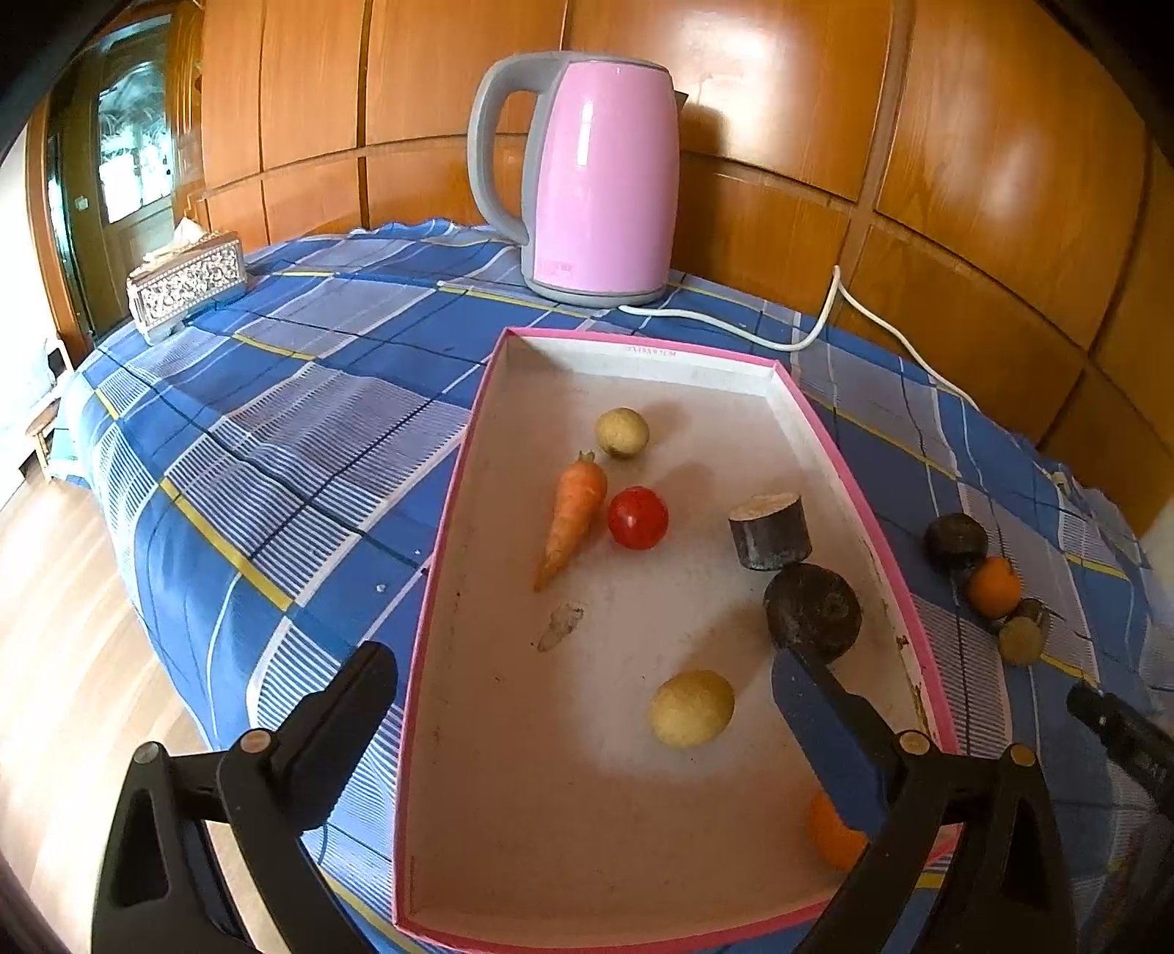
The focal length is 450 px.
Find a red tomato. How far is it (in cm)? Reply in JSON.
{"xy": [637, 518], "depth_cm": 18.1}
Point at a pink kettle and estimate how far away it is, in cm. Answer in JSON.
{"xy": [599, 184], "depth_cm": 29.8}
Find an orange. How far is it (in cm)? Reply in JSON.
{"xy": [833, 834], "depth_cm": 9.6}
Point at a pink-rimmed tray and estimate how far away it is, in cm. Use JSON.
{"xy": [470, 470], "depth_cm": 19.4}
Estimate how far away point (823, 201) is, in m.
0.369
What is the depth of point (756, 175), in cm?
38.1
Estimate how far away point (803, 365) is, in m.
0.356
